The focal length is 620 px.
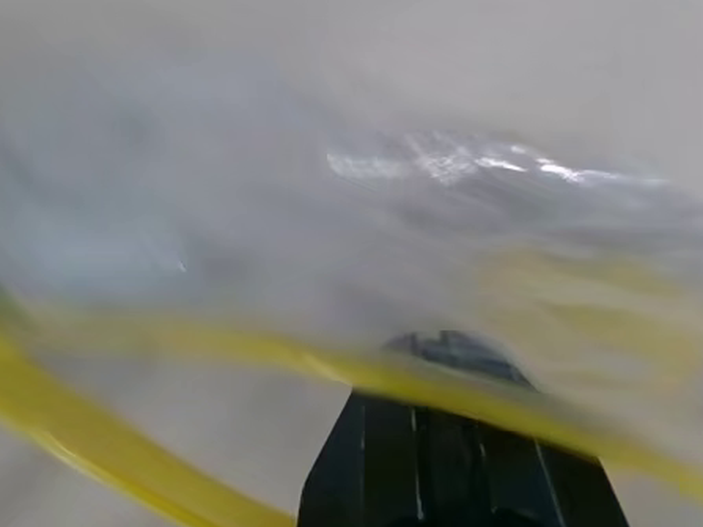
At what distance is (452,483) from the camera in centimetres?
6.4

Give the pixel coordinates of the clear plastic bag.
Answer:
(472, 213)

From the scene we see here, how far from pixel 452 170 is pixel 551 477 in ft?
0.420

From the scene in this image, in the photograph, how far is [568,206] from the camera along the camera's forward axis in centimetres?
17.5

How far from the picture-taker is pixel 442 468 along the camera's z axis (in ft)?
0.215

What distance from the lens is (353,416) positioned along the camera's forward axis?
2.91 inches

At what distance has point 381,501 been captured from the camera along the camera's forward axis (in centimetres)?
6.2

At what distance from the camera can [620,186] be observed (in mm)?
190

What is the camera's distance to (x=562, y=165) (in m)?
0.187

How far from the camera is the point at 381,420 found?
0.072m

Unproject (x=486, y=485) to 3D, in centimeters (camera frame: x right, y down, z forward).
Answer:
(1.4, 2.3, 6.3)

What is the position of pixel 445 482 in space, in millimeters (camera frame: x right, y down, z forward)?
(10, 23, 64)
